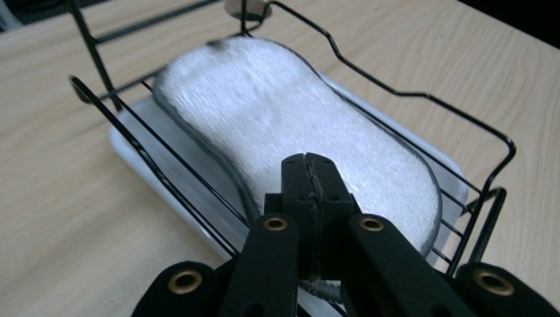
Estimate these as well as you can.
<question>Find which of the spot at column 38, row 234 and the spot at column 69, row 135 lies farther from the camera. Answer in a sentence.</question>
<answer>From the camera's viewpoint, the farther of the spot at column 38, row 234 and the spot at column 69, row 135 is the spot at column 69, row 135.</answer>
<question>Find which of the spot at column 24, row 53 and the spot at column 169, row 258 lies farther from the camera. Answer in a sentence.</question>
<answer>From the camera's viewpoint, the farther of the spot at column 24, row 53 and the spot at column 169, row 258 is the spot at column 24, row 53.</answer>
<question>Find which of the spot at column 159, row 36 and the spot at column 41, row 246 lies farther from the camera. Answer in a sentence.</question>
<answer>From the camera's viewpoint, the farther of the spot at column 159, row 36 and the spot at column 41, row 246 is the spot at column 159, row 36.</answer>
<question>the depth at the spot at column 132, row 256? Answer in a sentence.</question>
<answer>The distance from the camera to the spot at column 132, row 256 is 5.7 inches.</answer>
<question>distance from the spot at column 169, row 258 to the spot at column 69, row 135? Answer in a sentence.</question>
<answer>The straight-line distance between the spot at column 169, row 258 and the spot at column 69, row 135 is 4.2 inches.</answer>
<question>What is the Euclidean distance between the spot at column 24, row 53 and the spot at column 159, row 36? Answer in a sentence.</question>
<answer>A string stretched from the spot at column 24, row 53 to the spot at column 159, row 36 would measure 3.8 inches.</answer>
